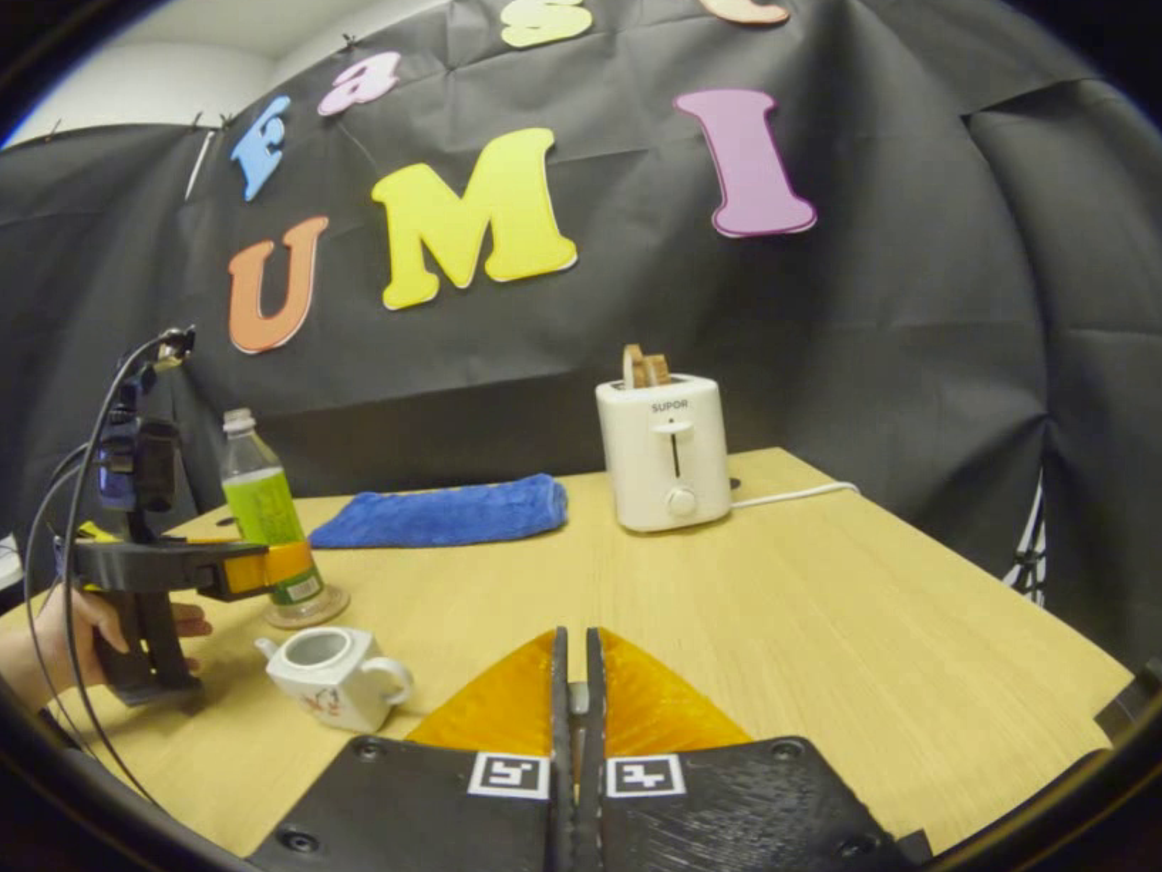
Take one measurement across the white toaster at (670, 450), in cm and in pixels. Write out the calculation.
Real span ≈ 12.1 cm
Edge pixels: (607, 459), (724, 444)
Span in pixels = √((724 − 607)² + (459 − 444)²) = 118 px
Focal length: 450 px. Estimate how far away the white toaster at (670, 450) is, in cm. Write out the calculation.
Distance from the camera = focal length × real span / span in pixels = 450 × 12.1 / 118 = 46.1 cm
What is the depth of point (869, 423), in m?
0.580
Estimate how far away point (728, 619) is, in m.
0.284
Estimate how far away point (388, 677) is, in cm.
20.6
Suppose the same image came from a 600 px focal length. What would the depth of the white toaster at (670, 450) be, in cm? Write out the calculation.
Distance from the camera = focal length × real span / span in pixels = 600 × 12.1 / 118 = 61.5 cm
